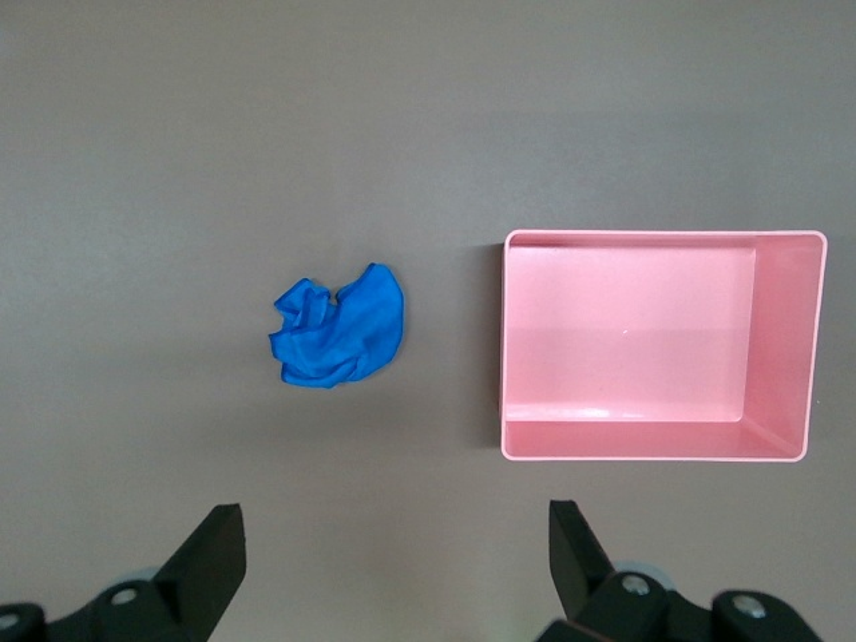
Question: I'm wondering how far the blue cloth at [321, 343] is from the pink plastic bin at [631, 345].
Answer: about 37.2 centimeters

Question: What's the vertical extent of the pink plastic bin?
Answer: about 8.9 centimeters

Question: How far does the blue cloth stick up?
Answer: about 4.0 centimeters

